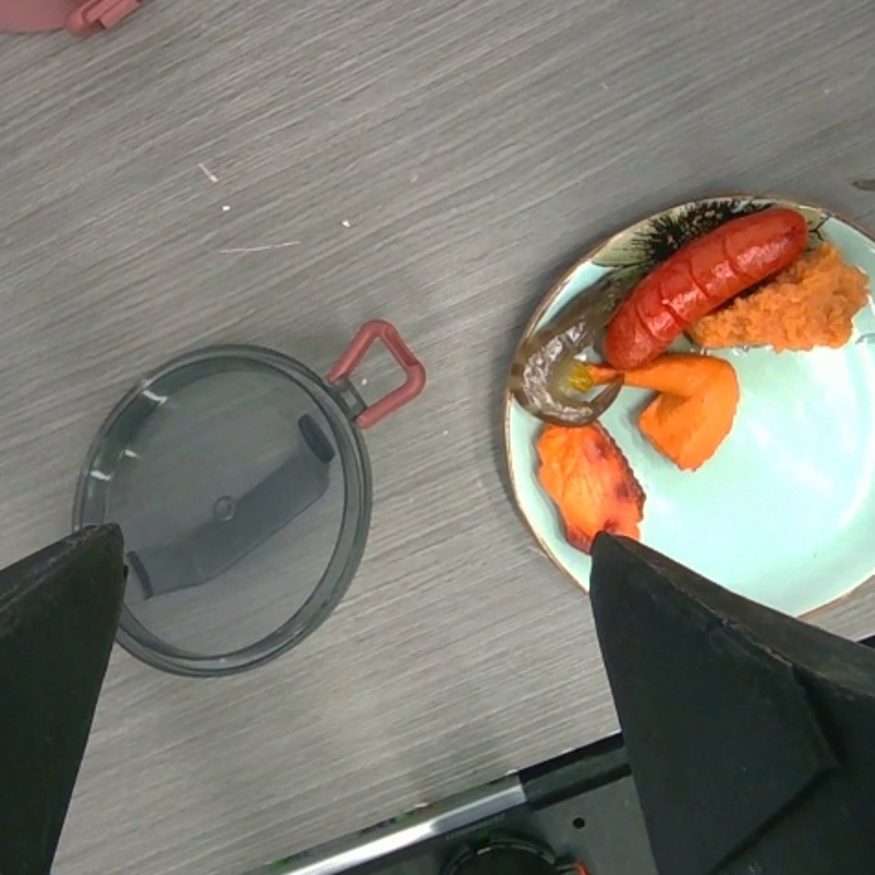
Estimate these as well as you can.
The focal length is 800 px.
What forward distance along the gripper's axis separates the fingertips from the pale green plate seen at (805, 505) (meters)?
0.136
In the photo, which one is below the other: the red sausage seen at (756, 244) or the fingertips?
The fingertips
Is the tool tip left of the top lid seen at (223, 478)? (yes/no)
No
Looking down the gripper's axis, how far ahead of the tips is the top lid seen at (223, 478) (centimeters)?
15.6
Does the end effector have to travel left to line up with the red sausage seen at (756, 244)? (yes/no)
No
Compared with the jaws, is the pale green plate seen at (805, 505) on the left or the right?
right
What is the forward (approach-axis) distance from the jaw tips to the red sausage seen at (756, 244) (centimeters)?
18.7
